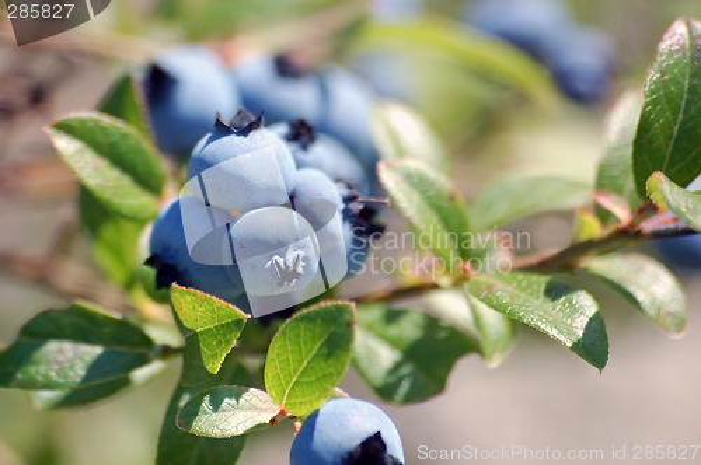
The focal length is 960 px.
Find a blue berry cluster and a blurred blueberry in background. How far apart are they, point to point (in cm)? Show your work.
Blue berry cluster: pixel (261, 172), depth ≈ 7.6 cm
Blurred blueberry in background: pixel (187, 97), depth ≈ 10.4 cm
Gap across the image ≈ 1.4 cm
Depth gap = 10.4 - 7.6 = 2.8 cm
Total distance = sqrt(gap across the image^2 + depth gap^2) = sqrt(1.4^2 + 2.8^2) = 3.1 cm
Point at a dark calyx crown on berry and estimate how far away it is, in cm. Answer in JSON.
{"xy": [361, 213], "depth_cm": 8.2}
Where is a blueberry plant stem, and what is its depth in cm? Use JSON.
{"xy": [567, 254], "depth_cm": 9.0}
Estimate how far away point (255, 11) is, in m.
0.139
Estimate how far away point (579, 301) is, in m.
0.082
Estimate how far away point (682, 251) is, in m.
0.144
